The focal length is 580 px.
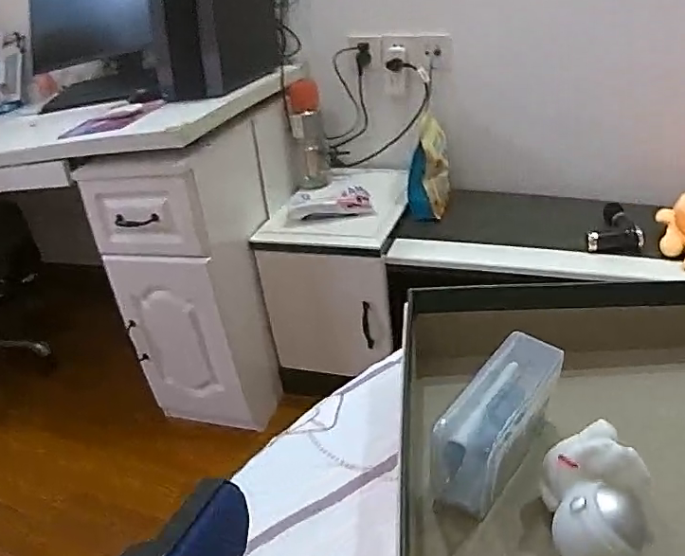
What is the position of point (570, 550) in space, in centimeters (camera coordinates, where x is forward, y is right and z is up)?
(22.1, 9.5, -12.0)

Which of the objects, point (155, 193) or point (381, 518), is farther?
point (155, 193)

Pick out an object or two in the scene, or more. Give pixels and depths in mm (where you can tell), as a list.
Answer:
- silver ball (596, 529): 214 mm
- low bench (544, 250): 1131 mm
- white desk (100, 144): 1073 mm
- white figurine (596, 457): 239 mm
- clear plastic case (494, 423)

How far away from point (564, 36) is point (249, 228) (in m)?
0.825

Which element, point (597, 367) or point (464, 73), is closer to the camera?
point (597, 367)

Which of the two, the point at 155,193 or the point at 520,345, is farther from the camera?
the point at 155,193

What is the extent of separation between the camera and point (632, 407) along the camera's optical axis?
324 mm

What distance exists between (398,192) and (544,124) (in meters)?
0.386

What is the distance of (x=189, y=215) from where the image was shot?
3.559 feet

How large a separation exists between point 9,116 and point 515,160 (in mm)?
1557

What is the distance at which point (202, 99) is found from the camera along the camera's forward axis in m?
1.188

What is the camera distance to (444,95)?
135.0 centimetres

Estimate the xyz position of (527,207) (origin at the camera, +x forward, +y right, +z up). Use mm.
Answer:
(1307, 425, 167)

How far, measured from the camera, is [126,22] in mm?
1358

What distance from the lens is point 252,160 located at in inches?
49.40

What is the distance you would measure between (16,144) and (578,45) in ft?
4.327

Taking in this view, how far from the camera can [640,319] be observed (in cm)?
35.6

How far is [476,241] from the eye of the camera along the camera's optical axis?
1199 millimetres
